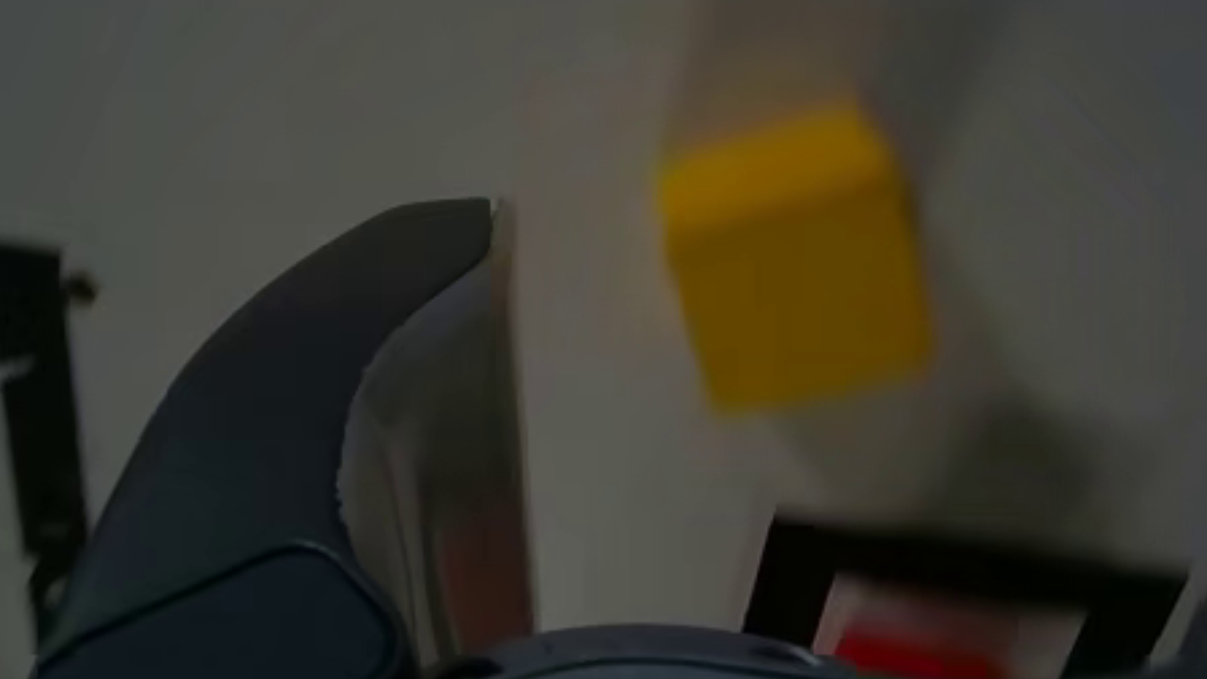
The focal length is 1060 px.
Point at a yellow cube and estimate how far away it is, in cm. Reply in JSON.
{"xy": [785, 216], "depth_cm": 18.2}
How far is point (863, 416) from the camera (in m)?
0.236
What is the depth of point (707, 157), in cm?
21.3
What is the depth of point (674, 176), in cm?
21.0
